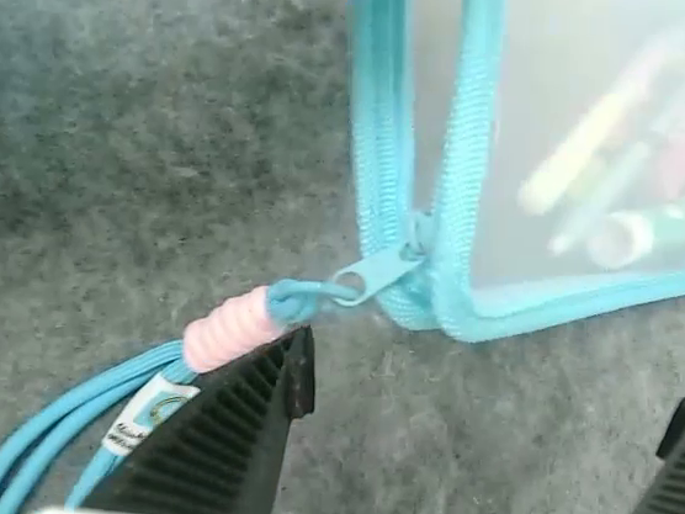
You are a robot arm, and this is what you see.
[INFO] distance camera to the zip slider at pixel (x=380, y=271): 13 cm.
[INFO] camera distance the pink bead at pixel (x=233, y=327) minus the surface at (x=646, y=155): -9 cm.
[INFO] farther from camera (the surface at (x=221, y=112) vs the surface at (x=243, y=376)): The surface at (x=221, y=112).
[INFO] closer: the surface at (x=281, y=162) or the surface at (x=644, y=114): The surface at (x=281, y=162).
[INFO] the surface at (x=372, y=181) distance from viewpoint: 14 cm.
